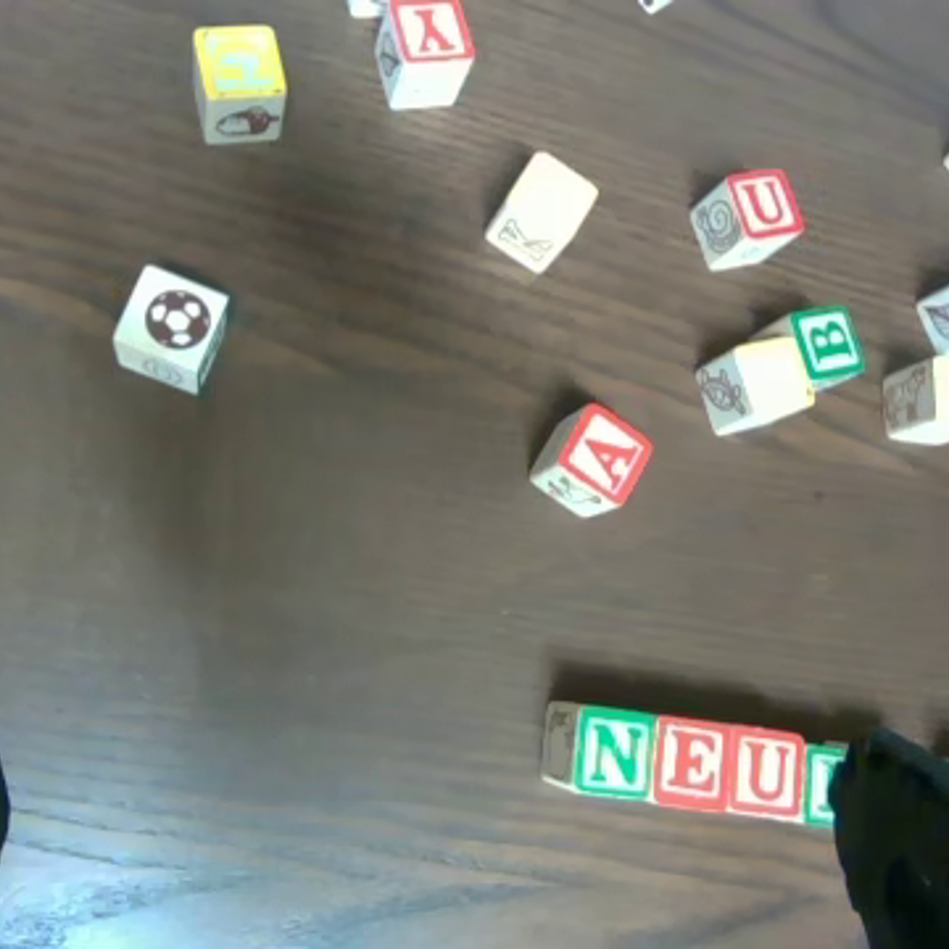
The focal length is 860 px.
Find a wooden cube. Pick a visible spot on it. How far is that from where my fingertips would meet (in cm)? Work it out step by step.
Where the fingertips would meet: at (403, 779), depth ≈ 9.5 cm
Wooden cube: at (238, 61), depth ≈ 31.5 cm
Ahead = object depth − fingertip depth = 31.5 − 9.5 = 22.0 cm
Right of the fingertips ≈ -6.3 cm
Down from the fingertips ≈ -18.7 cm
Total distance = √(ahead² + right² + down²) = √(22.0² + (-6.3)² + (-18.7)²) = 29.6 cm
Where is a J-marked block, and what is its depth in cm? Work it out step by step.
Pixel: (531, 228)
Edge pixels: (513, 256), (570, 170)
Apparent size = √((570 − 513)² + (256 − 170)²) = 103 px
Real size ≈ 4.0 cm
Distance = focal length × real size ÷ apparent size = 860 × 4.0 ÷ 103 = 33.4 cm
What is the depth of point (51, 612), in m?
0.291
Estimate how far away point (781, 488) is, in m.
0.369
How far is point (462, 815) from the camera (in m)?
0.310
